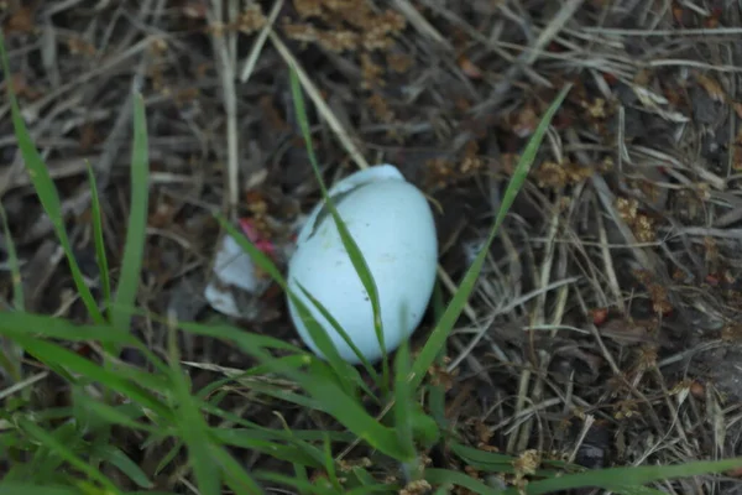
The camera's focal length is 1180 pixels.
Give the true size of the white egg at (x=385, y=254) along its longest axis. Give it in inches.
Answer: 1.1
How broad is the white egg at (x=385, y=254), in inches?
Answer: 0.8
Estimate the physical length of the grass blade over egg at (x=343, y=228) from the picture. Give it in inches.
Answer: 1.7
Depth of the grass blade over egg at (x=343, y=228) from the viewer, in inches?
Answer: 6.1
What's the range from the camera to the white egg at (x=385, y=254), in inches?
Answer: 6.7
